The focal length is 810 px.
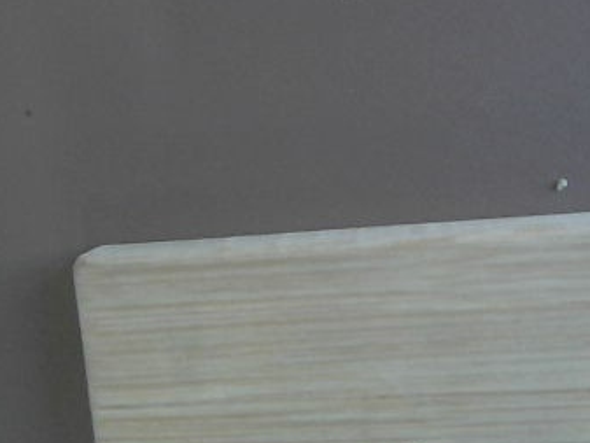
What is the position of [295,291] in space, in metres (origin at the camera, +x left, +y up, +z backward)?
(0.000, -0.018, -0.208)

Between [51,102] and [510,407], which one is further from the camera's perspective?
[51,102]

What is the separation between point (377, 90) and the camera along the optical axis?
213 millimetres

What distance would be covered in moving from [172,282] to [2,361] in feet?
0.220

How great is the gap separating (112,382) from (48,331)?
0.106ft

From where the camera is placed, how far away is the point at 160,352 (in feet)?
0.710

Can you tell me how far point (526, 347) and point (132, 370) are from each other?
4.03 inches

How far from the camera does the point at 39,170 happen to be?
0.233 m

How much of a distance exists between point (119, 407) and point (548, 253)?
119 millimetres

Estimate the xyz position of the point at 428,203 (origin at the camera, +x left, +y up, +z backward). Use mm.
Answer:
(-36, 5, -215)

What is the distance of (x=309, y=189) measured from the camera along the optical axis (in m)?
0.220

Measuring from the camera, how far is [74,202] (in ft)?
0.763

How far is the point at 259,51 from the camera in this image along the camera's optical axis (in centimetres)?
21.6

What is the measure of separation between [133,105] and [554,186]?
0.116m

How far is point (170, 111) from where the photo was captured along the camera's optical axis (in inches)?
8.80

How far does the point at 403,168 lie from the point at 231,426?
81 mm

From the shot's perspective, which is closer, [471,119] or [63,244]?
[471,119]

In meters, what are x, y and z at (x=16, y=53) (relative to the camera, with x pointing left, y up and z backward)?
(0.077, 0.047, -0.228)

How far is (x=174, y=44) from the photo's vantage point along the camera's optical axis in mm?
220

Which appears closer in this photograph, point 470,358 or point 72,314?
point 470,358

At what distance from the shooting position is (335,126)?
21.6 centimetres
